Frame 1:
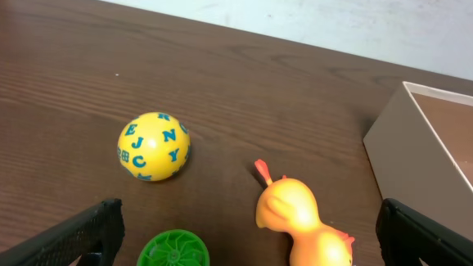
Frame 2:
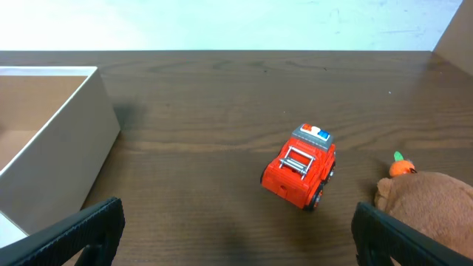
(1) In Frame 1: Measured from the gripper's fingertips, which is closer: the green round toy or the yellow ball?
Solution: The green round toy.
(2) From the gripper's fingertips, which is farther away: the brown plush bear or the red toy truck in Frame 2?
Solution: The brown plush bear.
